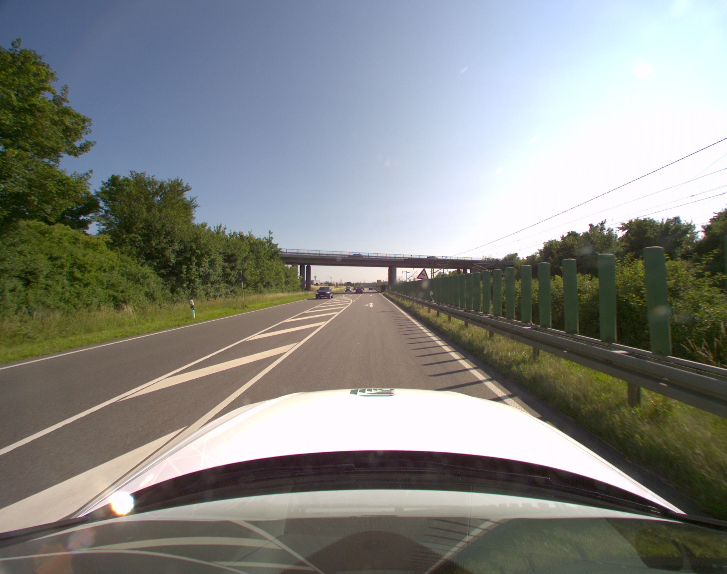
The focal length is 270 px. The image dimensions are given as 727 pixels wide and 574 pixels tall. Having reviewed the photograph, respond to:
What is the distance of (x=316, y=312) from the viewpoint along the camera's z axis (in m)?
16.3

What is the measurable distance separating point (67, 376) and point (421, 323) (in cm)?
967

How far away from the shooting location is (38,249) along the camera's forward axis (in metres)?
11.1

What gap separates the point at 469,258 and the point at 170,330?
73.6 m

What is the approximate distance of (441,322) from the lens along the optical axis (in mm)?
10927

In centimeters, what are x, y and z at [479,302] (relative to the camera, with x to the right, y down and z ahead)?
(339, 51, 833)

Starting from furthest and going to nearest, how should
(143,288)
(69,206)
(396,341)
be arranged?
(143,288)
(69,206)
(396,341)

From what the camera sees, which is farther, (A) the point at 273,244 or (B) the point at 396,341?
(A) the point at 273,244

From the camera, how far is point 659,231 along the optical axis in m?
32.5

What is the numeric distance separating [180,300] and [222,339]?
11.9 m

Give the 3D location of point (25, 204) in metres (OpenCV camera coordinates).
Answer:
(-11.48, -2.69, 9.11)

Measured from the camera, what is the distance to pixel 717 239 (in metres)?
2.46

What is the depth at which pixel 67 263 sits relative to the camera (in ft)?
37.6

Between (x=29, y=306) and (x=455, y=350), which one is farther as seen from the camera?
(x=29, y=306)

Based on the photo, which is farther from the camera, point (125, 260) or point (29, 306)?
point (125, 260)

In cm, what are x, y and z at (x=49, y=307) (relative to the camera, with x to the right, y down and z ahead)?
(-1202, 83, 1023)

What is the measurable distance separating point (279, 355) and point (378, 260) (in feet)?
197

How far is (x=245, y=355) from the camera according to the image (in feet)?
20.0

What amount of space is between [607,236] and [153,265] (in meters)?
55.8

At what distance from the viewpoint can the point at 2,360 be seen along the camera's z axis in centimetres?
595

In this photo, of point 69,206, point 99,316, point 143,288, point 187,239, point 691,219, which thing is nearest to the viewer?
point 69,206

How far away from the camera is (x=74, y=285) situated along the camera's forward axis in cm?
1148

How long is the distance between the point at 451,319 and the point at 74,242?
1831 centimetres
